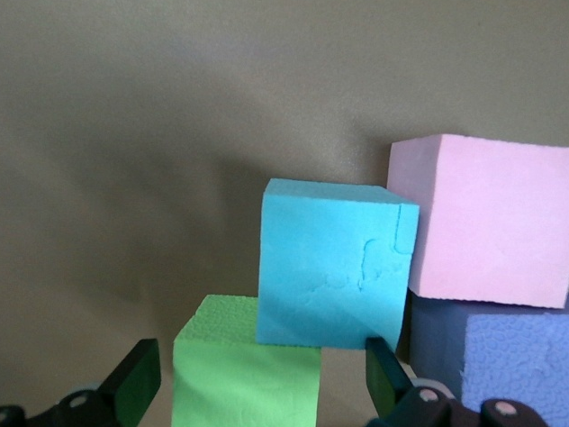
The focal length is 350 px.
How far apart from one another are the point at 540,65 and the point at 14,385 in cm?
34.1

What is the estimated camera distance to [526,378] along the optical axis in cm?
14.0

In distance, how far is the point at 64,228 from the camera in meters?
0.190

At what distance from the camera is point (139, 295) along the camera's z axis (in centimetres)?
19.5

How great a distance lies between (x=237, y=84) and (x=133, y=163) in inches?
2.72

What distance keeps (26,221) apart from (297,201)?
0.517 feet

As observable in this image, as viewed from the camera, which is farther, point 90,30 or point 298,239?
point 90,30

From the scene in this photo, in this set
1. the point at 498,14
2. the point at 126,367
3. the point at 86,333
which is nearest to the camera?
the point at 126,367

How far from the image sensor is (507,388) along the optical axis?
0.140m

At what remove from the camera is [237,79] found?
0.180 meters

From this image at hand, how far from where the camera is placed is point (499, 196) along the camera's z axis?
5.09 inches

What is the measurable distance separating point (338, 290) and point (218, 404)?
0.067 meters

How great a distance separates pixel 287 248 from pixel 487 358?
0.304ft

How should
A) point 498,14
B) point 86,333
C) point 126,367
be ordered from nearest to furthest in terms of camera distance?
point 126,367, point 498,14, point 86,333

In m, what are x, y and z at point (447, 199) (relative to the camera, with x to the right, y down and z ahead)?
(0.061, -0.005, 0.130)

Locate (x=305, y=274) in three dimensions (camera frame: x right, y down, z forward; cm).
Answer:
(0.8, 2.4, 13.5)

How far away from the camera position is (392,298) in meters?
0.136

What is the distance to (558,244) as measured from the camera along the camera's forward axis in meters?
0.132

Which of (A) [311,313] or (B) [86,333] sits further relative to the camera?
(B) [86,333]

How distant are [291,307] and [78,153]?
0.459ft

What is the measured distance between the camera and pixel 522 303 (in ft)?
0.444

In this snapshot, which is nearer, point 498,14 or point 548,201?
point 548,201

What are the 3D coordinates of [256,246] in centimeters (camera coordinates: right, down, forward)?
(-1.6, 1.8, 19.1)
